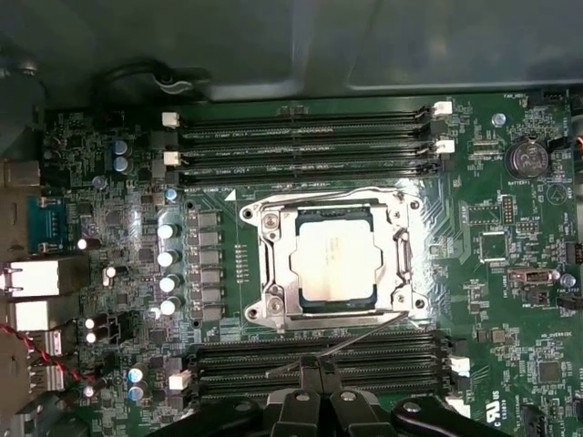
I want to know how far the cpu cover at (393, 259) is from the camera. 198 mm
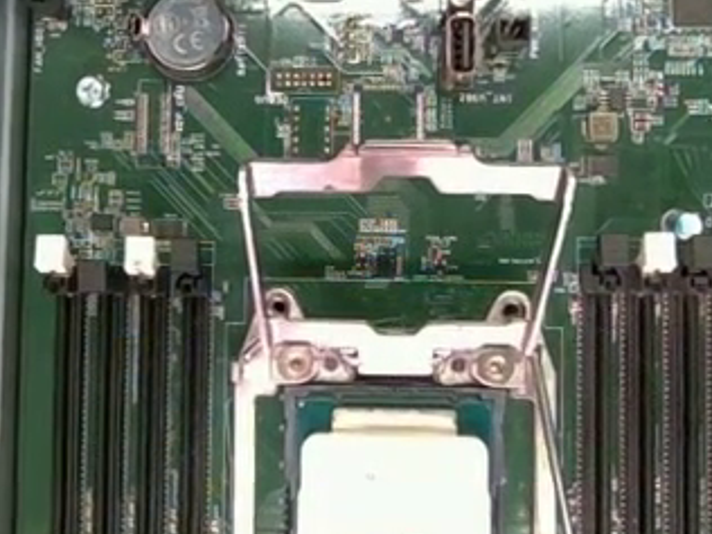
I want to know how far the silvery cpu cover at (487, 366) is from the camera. 208 mm
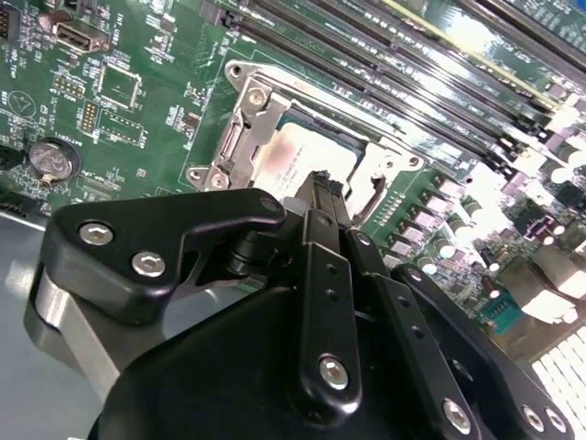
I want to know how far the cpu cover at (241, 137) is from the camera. 167 mm
